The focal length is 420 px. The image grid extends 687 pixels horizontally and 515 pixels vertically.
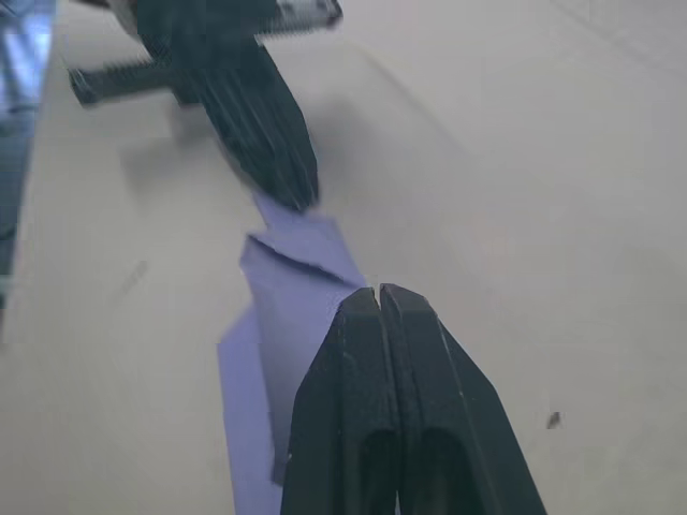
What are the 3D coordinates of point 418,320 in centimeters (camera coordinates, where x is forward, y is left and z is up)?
(7.6, -1.3, -1.2)

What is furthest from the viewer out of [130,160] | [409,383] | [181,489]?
[130,160]

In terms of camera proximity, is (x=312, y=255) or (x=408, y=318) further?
(x=312, y=255)

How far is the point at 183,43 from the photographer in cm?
16.0

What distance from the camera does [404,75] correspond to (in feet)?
0.74

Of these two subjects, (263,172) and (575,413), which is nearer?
(575,413)

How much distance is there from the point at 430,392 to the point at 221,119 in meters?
0.14

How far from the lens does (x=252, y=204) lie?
16.2cm

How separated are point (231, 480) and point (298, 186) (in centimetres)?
10.4

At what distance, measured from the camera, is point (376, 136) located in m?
0.19

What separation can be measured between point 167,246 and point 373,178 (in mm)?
84

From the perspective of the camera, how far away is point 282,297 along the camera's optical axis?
13.9 centimetres

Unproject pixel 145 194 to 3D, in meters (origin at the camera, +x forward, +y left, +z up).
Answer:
(0.160, 0.076, 0.023)

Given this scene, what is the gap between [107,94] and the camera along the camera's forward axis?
159 mm

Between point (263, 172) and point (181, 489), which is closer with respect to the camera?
point (181, 489)

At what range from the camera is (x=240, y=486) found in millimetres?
104

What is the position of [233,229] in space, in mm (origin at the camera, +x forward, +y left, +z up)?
(154, 41, 9)

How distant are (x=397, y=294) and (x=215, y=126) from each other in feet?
0.41

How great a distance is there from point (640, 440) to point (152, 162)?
19.3 centimetres

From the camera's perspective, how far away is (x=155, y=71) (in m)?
0.16

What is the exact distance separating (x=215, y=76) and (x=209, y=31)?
16mm

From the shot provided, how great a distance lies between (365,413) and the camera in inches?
2.37

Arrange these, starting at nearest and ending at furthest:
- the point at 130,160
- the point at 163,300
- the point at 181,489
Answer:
the point at 181,489 → the point at 163,300 → the point at 130,160
